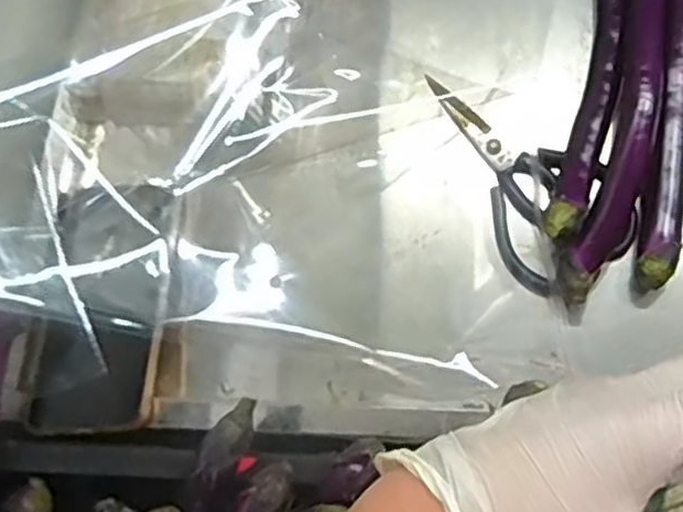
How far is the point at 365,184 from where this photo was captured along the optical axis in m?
0.57

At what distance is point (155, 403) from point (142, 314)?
0.193 feet

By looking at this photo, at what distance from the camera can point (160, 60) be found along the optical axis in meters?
0.54

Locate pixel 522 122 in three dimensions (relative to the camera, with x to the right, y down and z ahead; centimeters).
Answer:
(13.3, -9.7, 53.8)

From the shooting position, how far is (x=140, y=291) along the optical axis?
56.6cm

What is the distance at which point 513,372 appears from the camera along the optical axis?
0.52 m

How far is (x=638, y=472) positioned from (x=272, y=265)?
35.0 centimetres

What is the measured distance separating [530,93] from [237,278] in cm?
24.9

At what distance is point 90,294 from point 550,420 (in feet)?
1.20

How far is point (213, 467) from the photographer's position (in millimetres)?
484

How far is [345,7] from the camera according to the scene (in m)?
0.74

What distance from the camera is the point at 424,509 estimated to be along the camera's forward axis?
27.0 cm

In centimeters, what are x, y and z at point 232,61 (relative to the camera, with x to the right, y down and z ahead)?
(-7.4, -14.0, 55.0)

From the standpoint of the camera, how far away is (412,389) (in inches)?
20.74

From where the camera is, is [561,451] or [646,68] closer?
[561,451]

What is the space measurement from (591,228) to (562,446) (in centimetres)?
25.0

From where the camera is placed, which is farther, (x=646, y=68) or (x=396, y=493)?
(x=646, y=68)

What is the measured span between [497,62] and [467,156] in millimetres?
81

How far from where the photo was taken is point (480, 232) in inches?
21.30

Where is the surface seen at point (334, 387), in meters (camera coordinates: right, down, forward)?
(0.000, 0.085, 0.550)
